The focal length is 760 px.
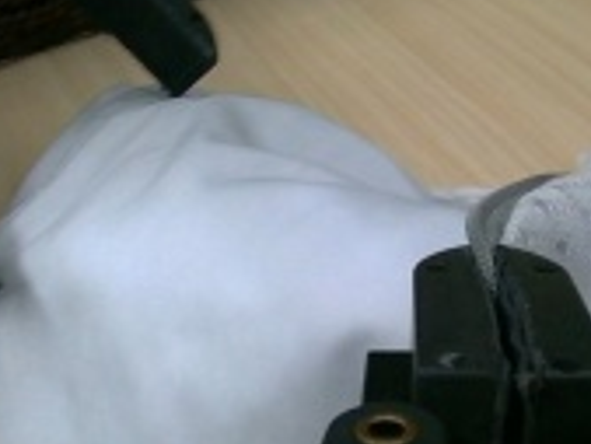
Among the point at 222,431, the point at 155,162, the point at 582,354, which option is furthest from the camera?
the point at 155,162

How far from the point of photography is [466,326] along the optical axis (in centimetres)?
8.3

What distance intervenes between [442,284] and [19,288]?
0.10m

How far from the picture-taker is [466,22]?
330mm

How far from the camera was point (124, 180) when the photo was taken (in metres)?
0.17

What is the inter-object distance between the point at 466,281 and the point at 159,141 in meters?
0.10

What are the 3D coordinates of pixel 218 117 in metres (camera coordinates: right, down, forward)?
(-0.017, -0.025, 0.186)

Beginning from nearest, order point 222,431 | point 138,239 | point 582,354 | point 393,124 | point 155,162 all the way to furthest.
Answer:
1. point 582,354
2. point 222,431
3. point 138,239
4. point 155,162
5. point 393,124

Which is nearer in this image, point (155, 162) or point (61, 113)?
point (155, 162)

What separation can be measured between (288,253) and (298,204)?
0.046 feet

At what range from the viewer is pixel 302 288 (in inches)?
4.89

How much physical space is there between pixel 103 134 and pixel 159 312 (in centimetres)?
6.9

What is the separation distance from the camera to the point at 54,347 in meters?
0.15

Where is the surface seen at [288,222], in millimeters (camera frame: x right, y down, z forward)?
(-1, 0, 137)

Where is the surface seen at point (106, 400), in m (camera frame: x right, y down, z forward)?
(-0.033, 0.032, 0.140)

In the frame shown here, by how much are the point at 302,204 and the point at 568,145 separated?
0.535 ft

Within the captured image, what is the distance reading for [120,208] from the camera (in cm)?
15.8

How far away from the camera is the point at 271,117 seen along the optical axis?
0.19m

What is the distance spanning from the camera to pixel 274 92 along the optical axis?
1.025ft

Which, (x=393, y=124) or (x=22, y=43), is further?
(x=22, y=43)

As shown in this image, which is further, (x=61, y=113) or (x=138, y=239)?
(x=61, y=113)

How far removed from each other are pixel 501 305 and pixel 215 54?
13.0cm

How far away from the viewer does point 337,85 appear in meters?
0.31
